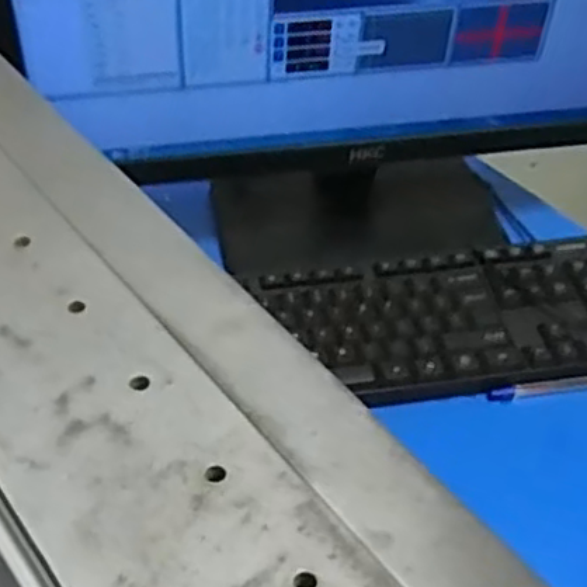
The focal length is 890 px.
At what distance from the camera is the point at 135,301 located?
1.184 ft

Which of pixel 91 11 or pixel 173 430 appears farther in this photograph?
pixel 91 11

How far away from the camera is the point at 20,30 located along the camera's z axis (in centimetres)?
55.6

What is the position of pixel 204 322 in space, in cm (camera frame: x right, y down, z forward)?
(-3.6, 1.2, 35.4)

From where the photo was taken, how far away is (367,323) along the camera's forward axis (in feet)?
2.033

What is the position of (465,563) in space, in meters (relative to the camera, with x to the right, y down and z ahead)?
(0.055, 0.086, 0.283)

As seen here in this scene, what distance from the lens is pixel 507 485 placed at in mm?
567

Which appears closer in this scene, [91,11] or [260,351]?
[260,351]

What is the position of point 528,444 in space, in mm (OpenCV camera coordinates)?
(153, 99, 585)

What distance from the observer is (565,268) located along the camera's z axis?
66.4cm

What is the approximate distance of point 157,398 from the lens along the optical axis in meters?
0.324

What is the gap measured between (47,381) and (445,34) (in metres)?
0.405

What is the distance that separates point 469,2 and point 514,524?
33.7 centimetres

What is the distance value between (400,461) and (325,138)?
1.277 ft

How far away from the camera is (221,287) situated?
369 mm

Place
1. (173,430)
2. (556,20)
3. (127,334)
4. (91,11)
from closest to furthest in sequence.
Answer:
(173,430) → (127,334) → (91,11) → (556,20)

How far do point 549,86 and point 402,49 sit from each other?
0.378 feet

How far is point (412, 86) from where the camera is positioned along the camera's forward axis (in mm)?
640

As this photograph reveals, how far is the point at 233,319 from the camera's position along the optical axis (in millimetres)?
356

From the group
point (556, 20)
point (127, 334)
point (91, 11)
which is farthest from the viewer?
point (556, 20)

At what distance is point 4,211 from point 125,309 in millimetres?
86

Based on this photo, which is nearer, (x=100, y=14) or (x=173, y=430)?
(x=173, y=430)

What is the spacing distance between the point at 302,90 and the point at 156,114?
0.102 meters
